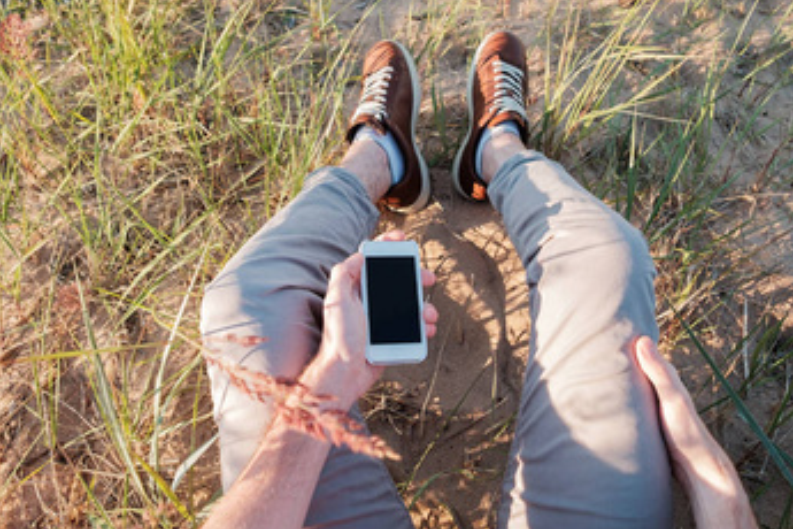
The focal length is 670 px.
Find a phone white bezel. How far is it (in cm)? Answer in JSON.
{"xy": [405, 348], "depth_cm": 67.3}
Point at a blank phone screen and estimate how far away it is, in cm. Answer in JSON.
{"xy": [394, 300], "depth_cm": 69.3}
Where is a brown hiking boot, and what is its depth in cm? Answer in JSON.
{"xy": [394, 118], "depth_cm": 98.9}
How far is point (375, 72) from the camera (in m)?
1.029
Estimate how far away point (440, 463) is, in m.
0.772
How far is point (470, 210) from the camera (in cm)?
97.9
